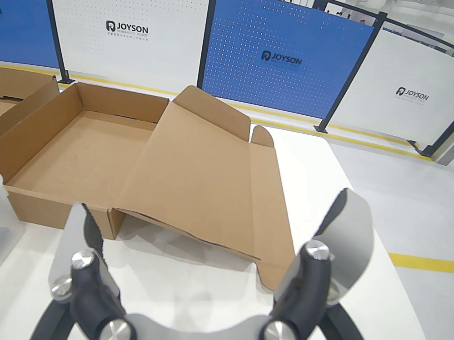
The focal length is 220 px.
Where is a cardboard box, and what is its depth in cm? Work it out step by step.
Location: (190, 174)
Opposite edges: (13, 127), (284, 202)
Size in pixels = √((284 − 13)² + (202 − 127)²) = 281 px
Physical size ≈ 48.3 cm
Distance = focal length × physical size ÷ size in pixels = 220 × 48.3 ÷ 281 = 37.8 cm
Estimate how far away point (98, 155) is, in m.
0.412
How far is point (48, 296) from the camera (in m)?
0.241
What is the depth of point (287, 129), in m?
2.346
